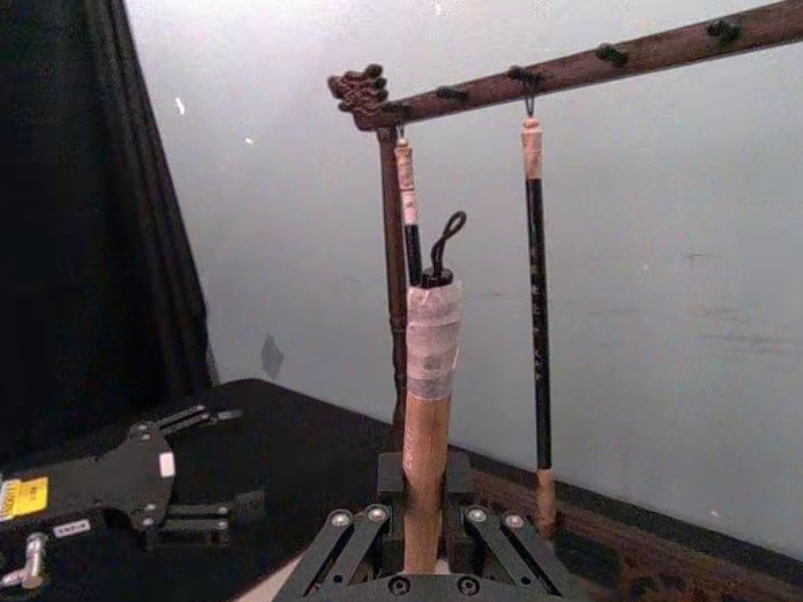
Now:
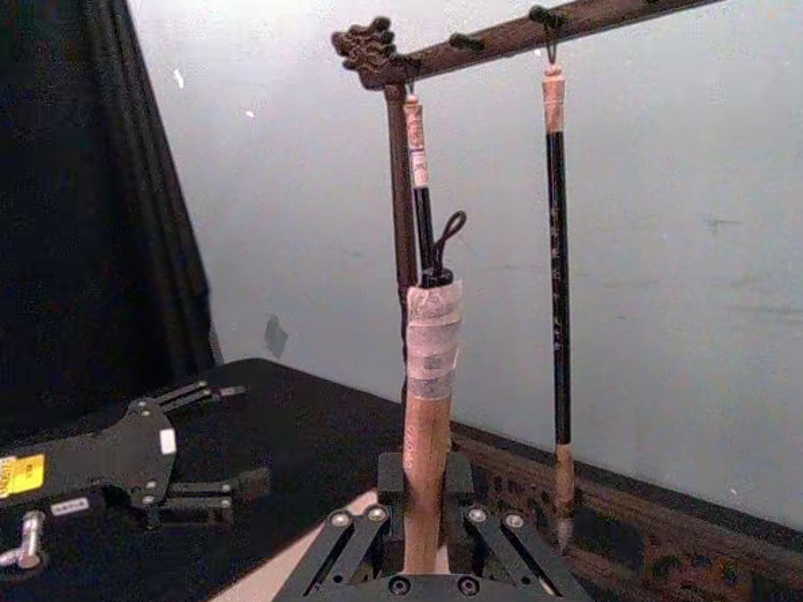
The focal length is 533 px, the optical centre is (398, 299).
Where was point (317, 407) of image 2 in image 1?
[312, 428]
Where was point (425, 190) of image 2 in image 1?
[414, 227]
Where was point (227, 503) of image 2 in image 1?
[224, 524]
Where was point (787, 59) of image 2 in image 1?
[753, 106]
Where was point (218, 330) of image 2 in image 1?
[216, 351]
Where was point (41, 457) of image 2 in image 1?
[44, 480]
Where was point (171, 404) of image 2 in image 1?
[171, 428]
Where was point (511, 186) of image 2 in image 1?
[499, 217]
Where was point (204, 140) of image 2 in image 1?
[203, 165]
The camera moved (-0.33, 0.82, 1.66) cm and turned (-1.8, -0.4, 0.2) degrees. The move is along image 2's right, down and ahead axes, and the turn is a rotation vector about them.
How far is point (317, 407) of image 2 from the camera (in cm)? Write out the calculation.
Same point in image 1: (312, 428)
Lens distortion: small
Corrected for the turn = (312, 428) rotated by (1.8, 0.4, -0.2) degrees = (317, 411)
Disparity in y = 411 - 407 = 4 px, too small to triangulate
Depth by eye ~ 64.9 cm
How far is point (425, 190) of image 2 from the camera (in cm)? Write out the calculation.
Same point in image 1: (414, 227)
Lens distortion: small
Corrected for the turn = (414, 227) rotated by (1.8, 0.4, -0.2) degrees = (418, 210)
Disparity in y = 210 - 190 = 20 px
Pixels from centre = 210 - 299 = -89 px
Depth = (focal length * move down - pixels from centre * move ahead) / disparity = (533 * 0.82 - (-89) * 1.66) / 20 = (437.06 - (-147.74)) / 20 = 584.8 / 20 = 29.2 cm
